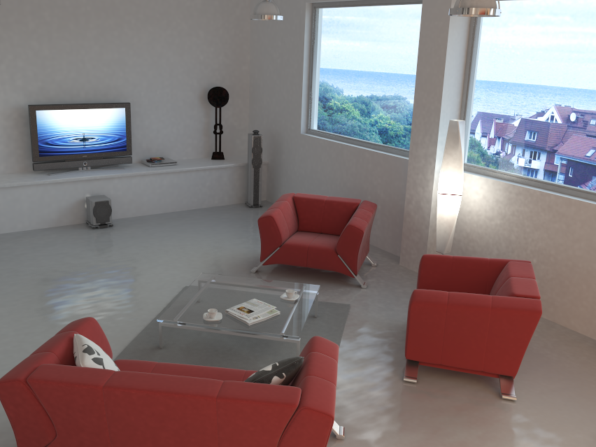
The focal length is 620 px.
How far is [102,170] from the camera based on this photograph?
8.63 m

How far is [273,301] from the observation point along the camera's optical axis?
5.39 metres

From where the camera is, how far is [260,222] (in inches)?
262

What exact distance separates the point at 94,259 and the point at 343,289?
2864mm

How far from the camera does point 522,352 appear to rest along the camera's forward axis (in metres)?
4.57

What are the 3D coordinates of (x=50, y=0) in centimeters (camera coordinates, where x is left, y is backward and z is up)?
(323, -798, 292)

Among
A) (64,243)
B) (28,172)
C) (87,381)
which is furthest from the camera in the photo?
(28,172)

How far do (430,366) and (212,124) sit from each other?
6114 millimetres

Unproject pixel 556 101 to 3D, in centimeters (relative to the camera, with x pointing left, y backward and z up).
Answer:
(-238, -575, 112)

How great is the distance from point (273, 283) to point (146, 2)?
5.08 metres

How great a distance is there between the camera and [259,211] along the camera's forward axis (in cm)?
931

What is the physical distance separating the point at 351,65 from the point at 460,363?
15.0 ft

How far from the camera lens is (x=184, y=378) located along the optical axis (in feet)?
10.8

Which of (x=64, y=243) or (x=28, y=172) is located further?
(x=28, y=172)

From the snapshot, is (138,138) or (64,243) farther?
(138,138)

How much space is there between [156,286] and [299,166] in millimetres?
3434

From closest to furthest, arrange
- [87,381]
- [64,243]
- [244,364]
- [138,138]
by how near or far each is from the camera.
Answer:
[87,381] → [244,364] → [64,243] → [138,138]

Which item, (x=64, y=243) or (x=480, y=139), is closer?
(x=480, y=139)

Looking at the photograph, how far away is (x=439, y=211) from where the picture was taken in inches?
248

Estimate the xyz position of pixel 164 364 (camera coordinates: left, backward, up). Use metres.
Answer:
(0.88, -4.08, -0.93)

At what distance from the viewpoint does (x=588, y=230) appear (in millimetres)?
5523

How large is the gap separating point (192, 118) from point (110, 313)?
4.58 metres

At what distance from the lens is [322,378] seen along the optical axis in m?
3.41
